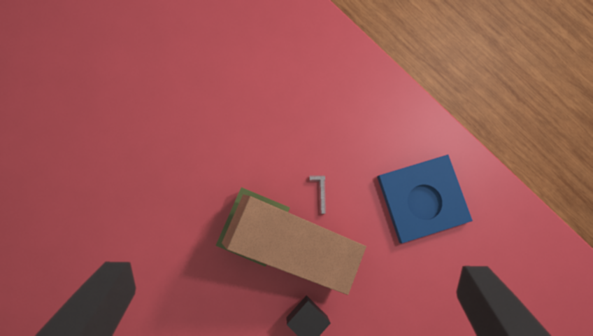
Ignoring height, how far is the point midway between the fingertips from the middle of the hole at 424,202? Roughly 14.1cm.
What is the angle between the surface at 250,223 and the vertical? Roughly 71°.
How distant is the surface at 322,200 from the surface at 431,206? Roughly 11.0cm.
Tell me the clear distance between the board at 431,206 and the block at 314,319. Roughly 10.1cm.
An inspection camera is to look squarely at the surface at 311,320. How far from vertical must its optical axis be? Roughly 0°.
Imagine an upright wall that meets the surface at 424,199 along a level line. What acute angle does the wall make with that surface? Roughly 90°.
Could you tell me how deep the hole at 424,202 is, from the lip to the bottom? Roughly 0.5cm.
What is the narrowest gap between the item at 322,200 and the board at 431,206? Roughly 5.4cm.
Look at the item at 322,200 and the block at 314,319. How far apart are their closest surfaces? Roughly 8.0cm.
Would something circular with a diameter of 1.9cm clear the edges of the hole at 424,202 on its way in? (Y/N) Y.
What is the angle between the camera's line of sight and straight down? Roughly 9°.
